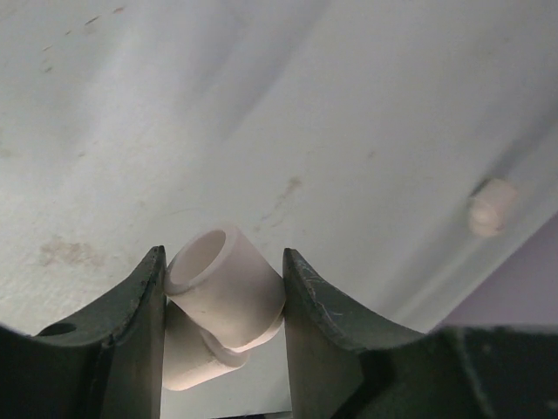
If the arm swaps the places of the stubby white fitting at (x=222, y=281) and the short white fitting at (x=492, y=201), which way does the short white fitting at (x=492, y=201) travel in the image, left or right? left
If the photo is rotated 180 degrees, on which side of the short white fitting at (x=492, y=201) does the stubby white fitting at (x=222, y=281) appear, left or right? right
